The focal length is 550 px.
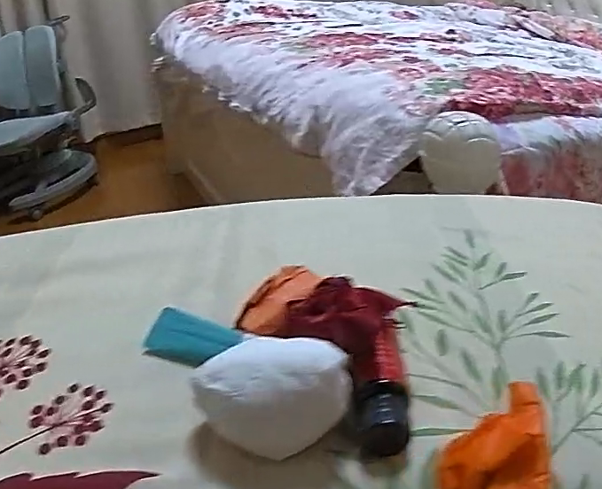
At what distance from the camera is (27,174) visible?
233.4 cm

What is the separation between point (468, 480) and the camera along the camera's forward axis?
0.475 ft

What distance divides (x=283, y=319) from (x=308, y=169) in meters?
0.591

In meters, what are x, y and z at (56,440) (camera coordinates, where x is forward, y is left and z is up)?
(0.205, 0.105, -0.081)

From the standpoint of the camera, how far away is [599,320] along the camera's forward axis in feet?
0.885

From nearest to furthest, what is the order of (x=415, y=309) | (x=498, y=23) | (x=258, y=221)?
1. (x=415, y=309)
2. (x=258, y=221)
3. (x=498, y=23)

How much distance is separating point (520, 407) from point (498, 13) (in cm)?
233.3

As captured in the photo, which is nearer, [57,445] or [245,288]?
[57,445]

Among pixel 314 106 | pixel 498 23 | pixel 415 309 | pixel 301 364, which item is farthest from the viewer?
pixel 498 23

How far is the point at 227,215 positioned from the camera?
1.283ft

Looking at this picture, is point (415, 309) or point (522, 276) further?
point (522, 276)

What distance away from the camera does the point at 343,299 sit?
0.723 feet

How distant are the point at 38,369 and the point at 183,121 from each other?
1.829 meters

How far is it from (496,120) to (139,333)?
1.895 feet

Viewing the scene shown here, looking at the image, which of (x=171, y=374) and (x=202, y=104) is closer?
(x=171, y=374)

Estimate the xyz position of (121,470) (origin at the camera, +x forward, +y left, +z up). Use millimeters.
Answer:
(190, 70, -86)

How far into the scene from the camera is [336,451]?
0.645 feet

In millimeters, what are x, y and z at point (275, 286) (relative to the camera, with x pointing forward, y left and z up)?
(270, 13, -21)

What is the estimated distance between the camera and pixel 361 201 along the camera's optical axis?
0.402 meters

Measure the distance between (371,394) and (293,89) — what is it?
74.7cm

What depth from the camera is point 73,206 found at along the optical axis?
216.1cm

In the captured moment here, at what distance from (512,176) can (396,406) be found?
560 mm

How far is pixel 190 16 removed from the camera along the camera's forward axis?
1.806m
